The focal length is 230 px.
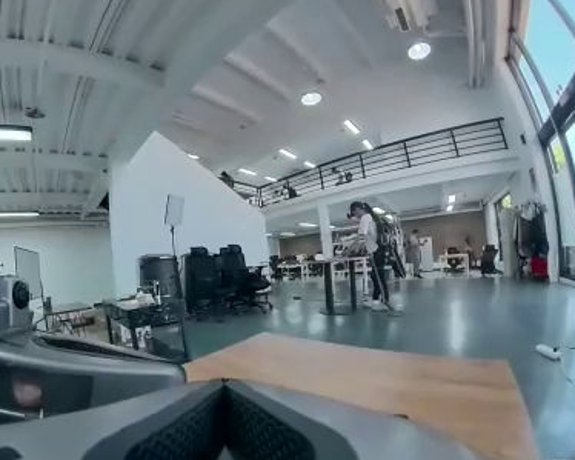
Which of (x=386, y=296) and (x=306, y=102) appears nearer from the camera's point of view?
(x=386, y=296)

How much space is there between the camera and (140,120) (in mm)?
2028

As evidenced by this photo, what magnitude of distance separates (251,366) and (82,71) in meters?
2.285

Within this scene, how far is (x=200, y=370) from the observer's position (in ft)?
2.278

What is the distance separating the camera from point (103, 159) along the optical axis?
2695mm

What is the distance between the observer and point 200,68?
5.154ft

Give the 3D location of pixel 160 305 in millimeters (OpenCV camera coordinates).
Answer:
(-944, 559, 1504)

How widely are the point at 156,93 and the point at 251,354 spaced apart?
224.7cm

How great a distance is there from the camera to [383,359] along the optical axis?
73.1cm

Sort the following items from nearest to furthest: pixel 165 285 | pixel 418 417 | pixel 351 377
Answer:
pixel 418 417
pixel 351 377
pixel 165 285

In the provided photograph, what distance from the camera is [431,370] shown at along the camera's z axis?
61.9 centimetres

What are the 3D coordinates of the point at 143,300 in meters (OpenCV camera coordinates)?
(-1.080, 0.523, 1.475)

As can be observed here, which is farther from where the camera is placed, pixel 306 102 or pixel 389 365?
pixel 306 102

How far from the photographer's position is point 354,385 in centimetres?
58.6

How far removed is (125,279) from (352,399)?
3.130 metres

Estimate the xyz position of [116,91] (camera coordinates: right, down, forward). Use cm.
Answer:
(-152.8, -142.3, 172.0)

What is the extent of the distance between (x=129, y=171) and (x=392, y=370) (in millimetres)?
3668

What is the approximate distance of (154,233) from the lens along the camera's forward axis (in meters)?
3.151

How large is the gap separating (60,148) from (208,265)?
2788 millimetres

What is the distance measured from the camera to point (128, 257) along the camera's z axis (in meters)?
2.687

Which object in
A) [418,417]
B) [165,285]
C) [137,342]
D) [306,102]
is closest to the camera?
[418,417]

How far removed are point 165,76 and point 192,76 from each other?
1.123ft

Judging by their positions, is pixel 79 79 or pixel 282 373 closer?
pixel 282 373
